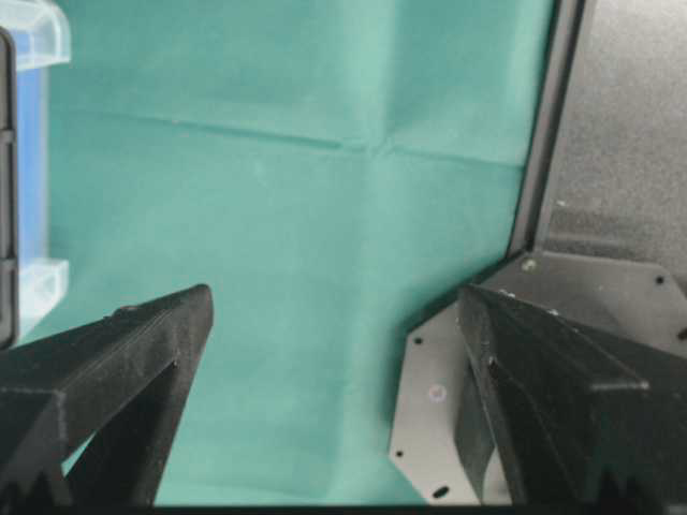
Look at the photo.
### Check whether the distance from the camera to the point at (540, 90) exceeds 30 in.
no

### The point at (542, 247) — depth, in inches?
16.1 in

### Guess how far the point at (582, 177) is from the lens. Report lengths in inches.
15.8 in

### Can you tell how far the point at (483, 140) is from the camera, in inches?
15.7 in

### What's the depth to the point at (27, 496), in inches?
3.4 in

